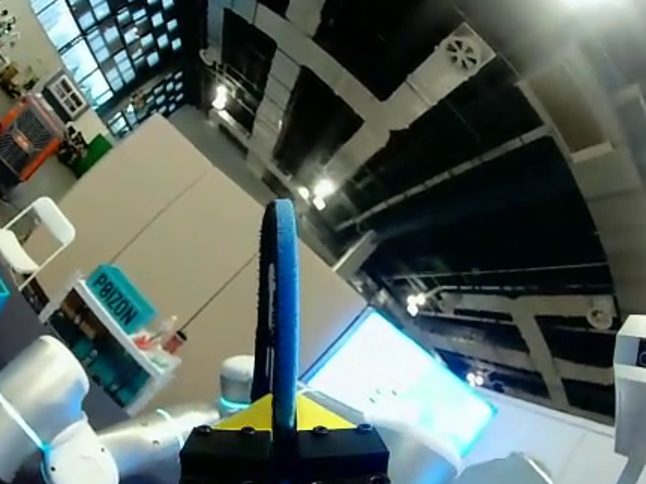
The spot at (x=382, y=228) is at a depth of 26.1 feet.
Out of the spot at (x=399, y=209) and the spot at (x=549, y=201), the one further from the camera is the spot at (x=399, y=209).
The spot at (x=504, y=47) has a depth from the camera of 10.9 feet.
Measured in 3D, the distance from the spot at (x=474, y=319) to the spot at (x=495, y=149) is 15.7 feet.
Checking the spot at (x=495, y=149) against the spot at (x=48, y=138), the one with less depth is the spot at (x=48, y=138).
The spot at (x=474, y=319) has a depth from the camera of 24.9 feet.
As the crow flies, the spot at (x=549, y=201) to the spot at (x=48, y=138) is 23.0 feet.
